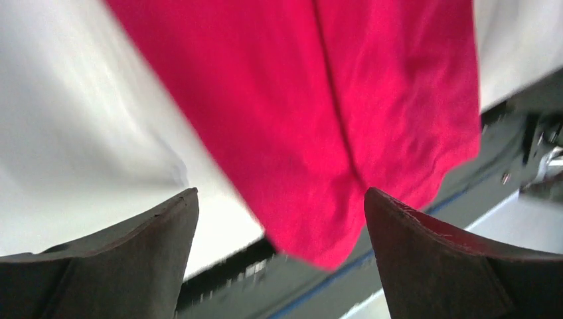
Which is farther from the spot the photo was taken from, pixel (391,147) or pixel (124,74)? Tell me briefly.
Of pixel (391,147) and pixel (124,74), the more distant from the viewpoint is pixel (391,147).
Report the depth value at pixel (507,193). Tell me briefly.
Measured from the camera, pixel (507,193) is 332 mm away.
Depth ordering question: pixel (295,165) in front of pixel (513,216) relative to the camera?
Yes.
Tell which is farther away: pixel (324,220) or pixel (362,26). Tell me briefly.
Of pixel (324,220) and pixel (362,26), the more distant from the viewpoint is pixel (324,220).
Calculate the distance from pixel (295,165) to pixel (324,220). Tell me briefly.
Between pixel (295,165) and pixel (324,220), the distance is 48 mm.
Find the real distance, not the image one, between pixel (507,193) and pixel (362,26). Tell me briefly.
In the real scene, pixel (507,193) and pixel (362,26) are separated by 297 mm, point to point.
Kindly provide the distance between pixel (513,216) and pixel (391,147). Tell me briefly.
The direct distance between pixel (513,216) and pixel (391,147) works out to 284 mm.
